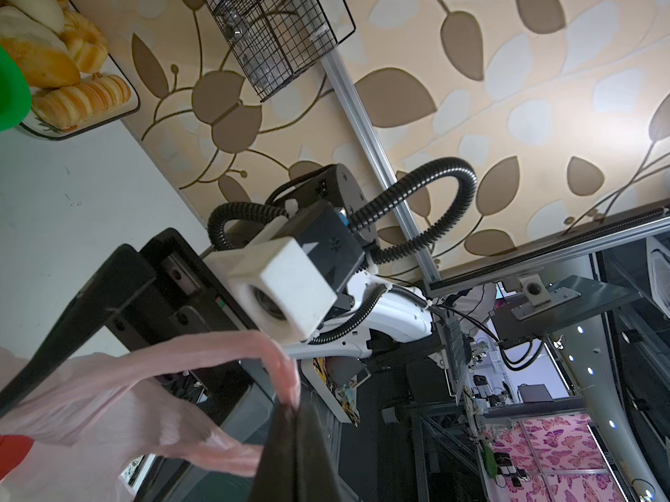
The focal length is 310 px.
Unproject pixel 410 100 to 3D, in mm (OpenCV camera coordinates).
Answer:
(131, -252, 569)

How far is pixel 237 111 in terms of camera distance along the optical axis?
0.607 m

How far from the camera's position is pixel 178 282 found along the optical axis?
16.0 cm

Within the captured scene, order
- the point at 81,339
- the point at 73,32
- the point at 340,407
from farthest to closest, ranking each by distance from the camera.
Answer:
the point at 340,407 > the point at 73,32 > the point at 81,339

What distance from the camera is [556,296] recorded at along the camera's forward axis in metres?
0.682

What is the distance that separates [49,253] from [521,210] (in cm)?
82.2

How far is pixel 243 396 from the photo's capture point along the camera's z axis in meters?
0.151

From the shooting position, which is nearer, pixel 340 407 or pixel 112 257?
pixel 112 257

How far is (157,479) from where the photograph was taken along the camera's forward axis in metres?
0.133

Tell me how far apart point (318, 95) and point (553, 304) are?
597 millimetres

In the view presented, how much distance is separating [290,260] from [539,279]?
73.2cm

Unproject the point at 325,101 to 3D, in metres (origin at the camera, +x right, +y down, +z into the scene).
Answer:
(-0.022, -0.266, 0.581)

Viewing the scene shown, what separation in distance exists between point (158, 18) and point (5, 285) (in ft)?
1.632

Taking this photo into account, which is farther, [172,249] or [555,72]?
[555,72]

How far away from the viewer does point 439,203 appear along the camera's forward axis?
0.670 m

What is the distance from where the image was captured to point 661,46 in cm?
50.5

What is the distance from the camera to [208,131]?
63.5 centimetres

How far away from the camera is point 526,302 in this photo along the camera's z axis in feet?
2.368

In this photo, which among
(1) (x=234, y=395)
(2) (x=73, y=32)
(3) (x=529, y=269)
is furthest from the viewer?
(3) (x=529, y=269)

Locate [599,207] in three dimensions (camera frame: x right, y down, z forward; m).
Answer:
(0.491, -0.077, 0.647)

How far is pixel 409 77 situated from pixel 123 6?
54.5 centimetres

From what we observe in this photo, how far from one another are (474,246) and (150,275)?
0.700m

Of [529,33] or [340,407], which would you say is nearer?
[529,33]
